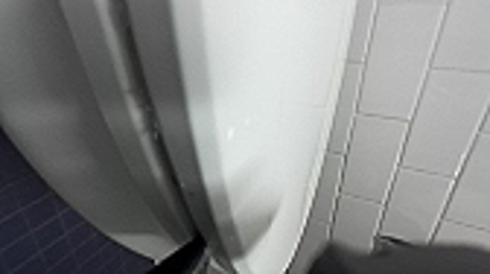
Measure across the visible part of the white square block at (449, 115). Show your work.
Real size ≈ 13.9 cm
Opposite edges: (431, 170), (463, 74)
Apparent size = √((463 - 431)² + (170 - 74)²) = 101 px
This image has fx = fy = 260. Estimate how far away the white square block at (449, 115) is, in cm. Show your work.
Depth = focal length × real size / apparent size = 260 × 13.9 / 101 = 35.8 cm
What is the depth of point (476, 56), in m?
0.319
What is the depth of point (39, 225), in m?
0.489
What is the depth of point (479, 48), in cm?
31.5
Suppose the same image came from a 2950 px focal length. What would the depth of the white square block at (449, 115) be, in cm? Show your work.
Depth = focal length × real size / apparent size = 2950 × 13.9 / 101 = 406.0 cm
